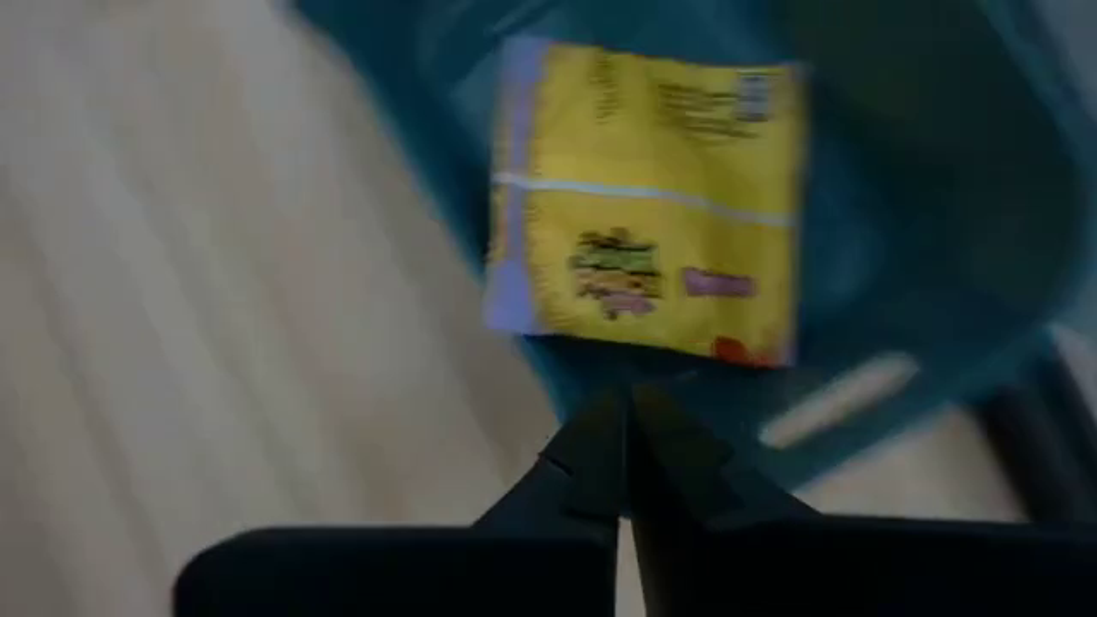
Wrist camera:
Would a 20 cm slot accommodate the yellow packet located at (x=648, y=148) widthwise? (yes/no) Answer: Yes.
